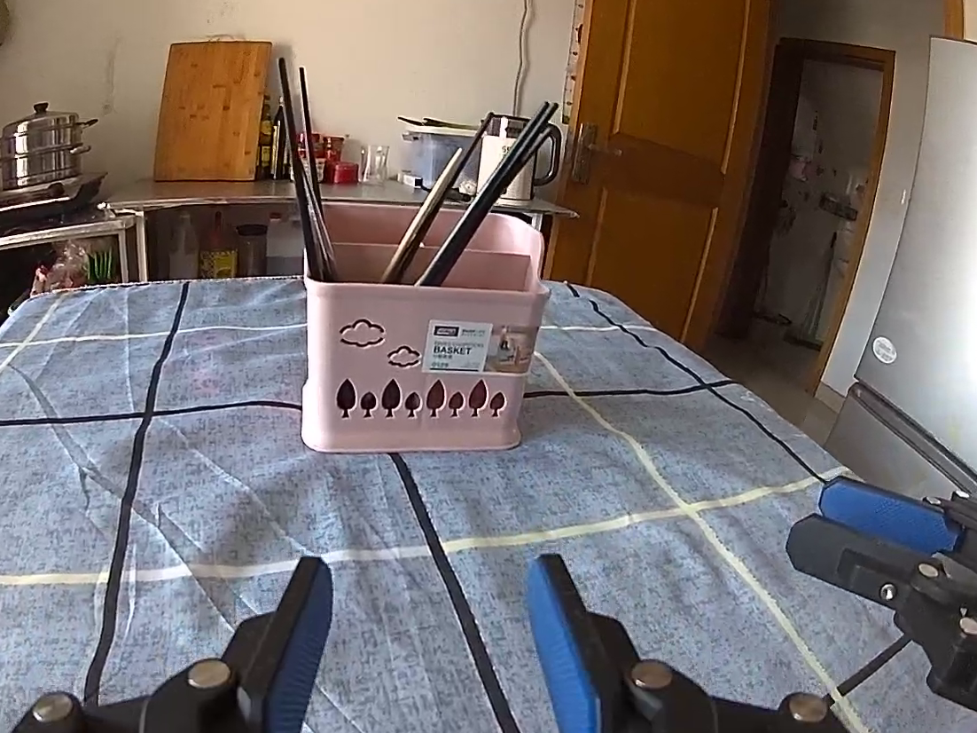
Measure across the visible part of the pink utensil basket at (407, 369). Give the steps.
Physical size ≈ 13.6 cm
Opposite edges: (307, 327), (536, 333)
Apparent size = sqrt((536 - 307)^2 + (333 - 327)^2) = 229 px
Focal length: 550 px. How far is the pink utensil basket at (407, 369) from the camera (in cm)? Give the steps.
Distance = focal length * physical size / apparent size = 550 * 13.6 / 229 = 32.7 cm
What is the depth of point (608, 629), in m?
0.085
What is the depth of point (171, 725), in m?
0.062
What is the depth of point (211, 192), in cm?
117.3
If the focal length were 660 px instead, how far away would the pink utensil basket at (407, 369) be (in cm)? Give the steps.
Distance = focal length * physical size / apparent size = 660 * 13.6 / 229 = 39.2 cm
